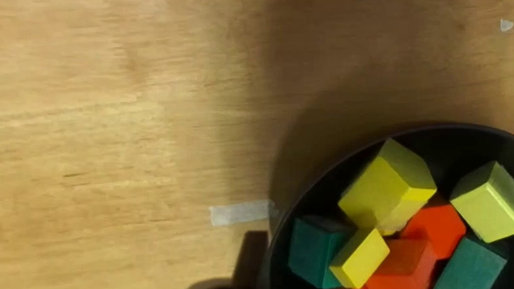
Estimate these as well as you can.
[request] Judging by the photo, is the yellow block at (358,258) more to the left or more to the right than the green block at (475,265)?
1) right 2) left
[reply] 2) left
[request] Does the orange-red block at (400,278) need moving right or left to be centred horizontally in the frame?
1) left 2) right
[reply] 1) left
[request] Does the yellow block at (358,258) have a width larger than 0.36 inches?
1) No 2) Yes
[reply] 2) Yes
